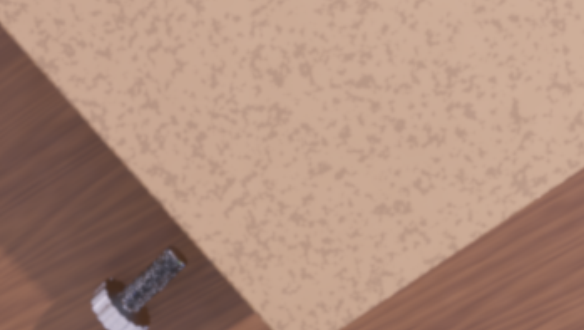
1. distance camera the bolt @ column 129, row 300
18.1 centimetres
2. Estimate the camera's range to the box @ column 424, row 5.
14.8 centimetres
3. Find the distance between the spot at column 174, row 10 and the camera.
14.0 centimetres
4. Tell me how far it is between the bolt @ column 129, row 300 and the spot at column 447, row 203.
9.1 centimetres
